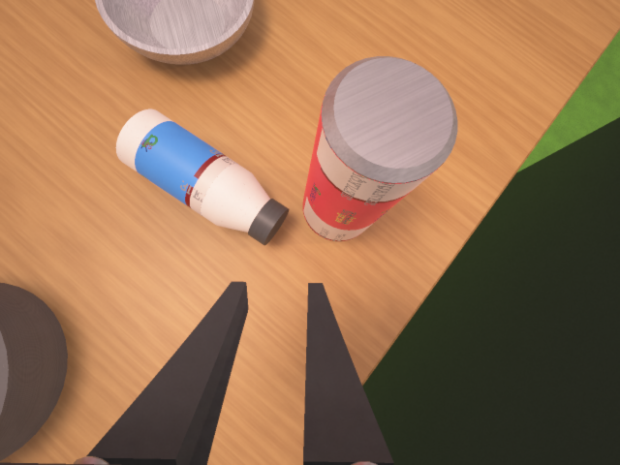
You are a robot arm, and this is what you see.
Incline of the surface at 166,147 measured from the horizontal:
1 deg
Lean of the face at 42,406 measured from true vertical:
0 deg
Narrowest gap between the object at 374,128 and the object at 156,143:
11 mm
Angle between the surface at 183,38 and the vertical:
90 deg
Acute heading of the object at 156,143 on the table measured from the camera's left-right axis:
33 deg
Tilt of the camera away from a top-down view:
12 deg
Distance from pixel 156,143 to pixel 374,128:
149 mm
